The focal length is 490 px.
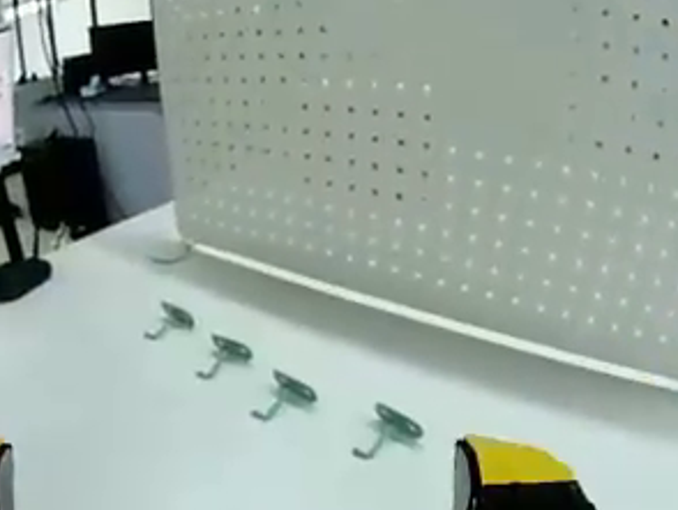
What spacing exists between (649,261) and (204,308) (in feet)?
1.463

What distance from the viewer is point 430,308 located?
1.610 feet

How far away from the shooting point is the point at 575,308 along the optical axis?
16.14 inches

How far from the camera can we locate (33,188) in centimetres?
241.8

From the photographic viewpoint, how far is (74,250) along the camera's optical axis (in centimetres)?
63.3

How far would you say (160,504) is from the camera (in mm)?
285

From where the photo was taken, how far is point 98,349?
0.432 m

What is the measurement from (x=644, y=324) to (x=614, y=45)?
235 mm

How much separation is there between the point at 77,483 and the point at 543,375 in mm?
398

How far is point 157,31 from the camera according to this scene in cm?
52.3

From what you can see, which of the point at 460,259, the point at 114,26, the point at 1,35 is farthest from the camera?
the point at 114,26

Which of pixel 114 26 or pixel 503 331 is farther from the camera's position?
pixel 114 26

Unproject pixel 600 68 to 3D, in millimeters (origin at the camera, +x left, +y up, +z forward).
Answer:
(-212, 136, 322)

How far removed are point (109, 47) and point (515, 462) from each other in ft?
10.120

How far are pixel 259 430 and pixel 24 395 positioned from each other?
217mm

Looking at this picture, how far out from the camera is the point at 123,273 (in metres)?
0.578

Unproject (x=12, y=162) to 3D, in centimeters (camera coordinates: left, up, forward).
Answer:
(53.9, 15.2, 67.2)

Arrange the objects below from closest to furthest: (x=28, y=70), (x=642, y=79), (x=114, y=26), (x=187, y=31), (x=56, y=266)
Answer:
(x=642, y=79) < (x=187, y=31) < (x=56, y=266) < (x=114, y=26) < (x=28, y=70)

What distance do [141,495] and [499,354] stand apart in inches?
13.09

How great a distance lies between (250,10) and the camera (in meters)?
0.452

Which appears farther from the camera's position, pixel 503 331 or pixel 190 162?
pixel 190 162

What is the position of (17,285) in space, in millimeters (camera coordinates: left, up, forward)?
(387, -43, 500)
